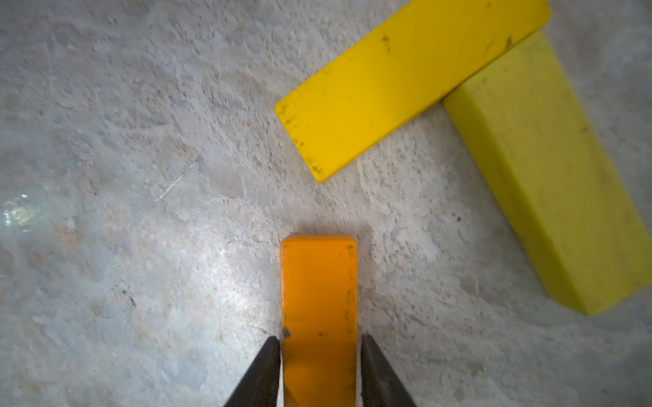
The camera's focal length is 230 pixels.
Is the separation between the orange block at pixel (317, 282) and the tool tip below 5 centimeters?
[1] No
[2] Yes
[2]
